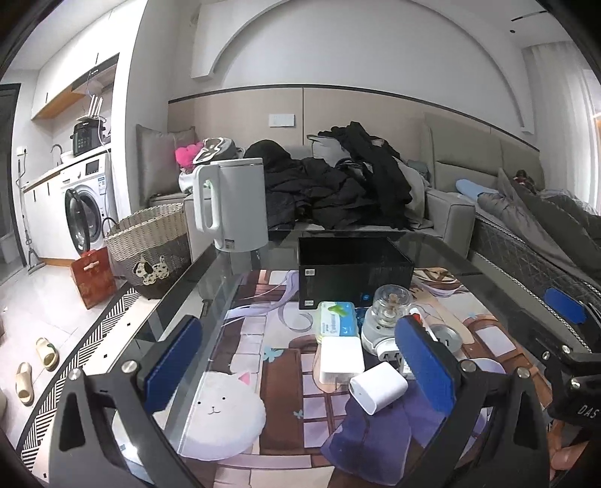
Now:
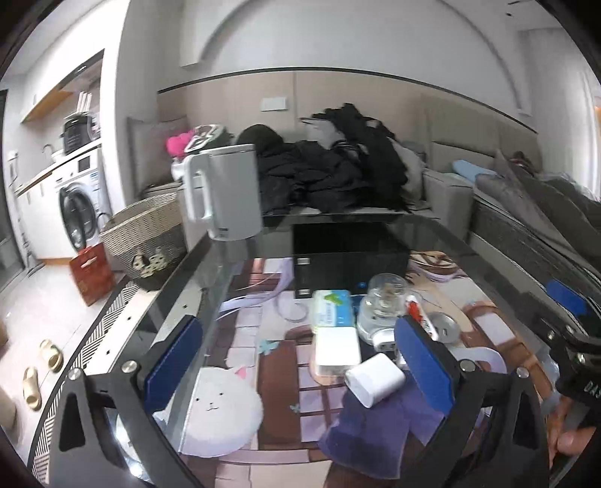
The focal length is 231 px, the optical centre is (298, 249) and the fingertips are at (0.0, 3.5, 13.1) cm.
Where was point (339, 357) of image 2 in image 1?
[343, 364]
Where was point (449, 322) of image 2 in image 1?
[451, 334]
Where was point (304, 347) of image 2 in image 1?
[309, 356]
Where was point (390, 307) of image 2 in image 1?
[394, 317]
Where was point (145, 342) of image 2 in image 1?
[143, 349]
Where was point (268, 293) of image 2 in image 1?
[273, 303]
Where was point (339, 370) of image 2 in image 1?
[343, 378]
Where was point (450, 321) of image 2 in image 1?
[452, 332]
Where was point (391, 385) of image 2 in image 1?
[395, 393]
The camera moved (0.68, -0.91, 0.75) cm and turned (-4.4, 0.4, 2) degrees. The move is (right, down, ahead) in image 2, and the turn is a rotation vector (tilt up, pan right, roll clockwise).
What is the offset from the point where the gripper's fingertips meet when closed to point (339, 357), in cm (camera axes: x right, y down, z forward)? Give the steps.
Match in image 1: (343, 364)
Lens distortion: too large to triangulate
Depth: about 20.8 cm
Right of the camera: about 4.0 cm
Down from the camera: about 10.6 cm
Offset = (right, down, depth) - fingertips = (4.0, 10.6, 20.8) - (0.0, 3.5, 13.1) = (4.0, 7.1, 7.7) cm
Between the fingers? no
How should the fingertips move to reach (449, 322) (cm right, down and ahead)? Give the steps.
Match in image 1: (451, 334)
Lens distortion: too large to triangulate
Depth: about 23.8 cm
Right of the camera: about 19.2 cm
Down from the camera: about 9.3 cm
Offset = (right, down, depth) - fingertips = (19.2, 9.3, 23.8) - (0.0, 3.5, 13.1) = (19.2, 5.8, 10.7) cm
Between the fingers? no
